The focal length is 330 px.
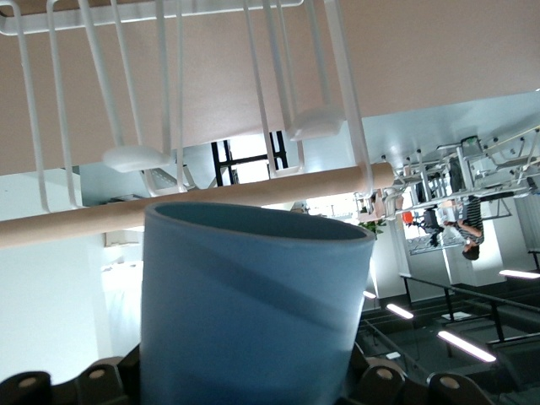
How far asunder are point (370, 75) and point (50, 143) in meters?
0.45

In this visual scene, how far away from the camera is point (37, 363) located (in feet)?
7.33

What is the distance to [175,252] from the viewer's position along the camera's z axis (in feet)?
0.26

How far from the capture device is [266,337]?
79mm

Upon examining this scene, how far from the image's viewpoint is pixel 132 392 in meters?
0.11

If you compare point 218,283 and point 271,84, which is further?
point 271,84

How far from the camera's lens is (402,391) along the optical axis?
10.2cm

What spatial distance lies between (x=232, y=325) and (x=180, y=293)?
15mm

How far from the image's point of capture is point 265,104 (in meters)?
0.46

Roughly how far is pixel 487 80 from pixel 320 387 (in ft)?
1.94

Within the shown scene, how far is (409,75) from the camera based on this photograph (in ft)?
1.46

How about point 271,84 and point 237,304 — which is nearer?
point 237,304

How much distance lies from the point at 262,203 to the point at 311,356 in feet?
0.30

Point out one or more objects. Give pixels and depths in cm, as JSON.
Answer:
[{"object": "cup", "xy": [252, 309], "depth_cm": 7.7}, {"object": "wooden dowel", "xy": [228, 193], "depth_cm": 16.3}, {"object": "upturned hook", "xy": [135, 157], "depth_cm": 18.8}]

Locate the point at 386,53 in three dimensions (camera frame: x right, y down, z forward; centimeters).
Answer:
(13.3, -17.7, 37.7)

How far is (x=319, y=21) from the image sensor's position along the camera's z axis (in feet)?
0.97

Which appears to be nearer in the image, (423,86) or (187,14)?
(187,14)

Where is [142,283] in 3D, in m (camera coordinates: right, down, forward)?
(-0.038, 0.023, 0.096)
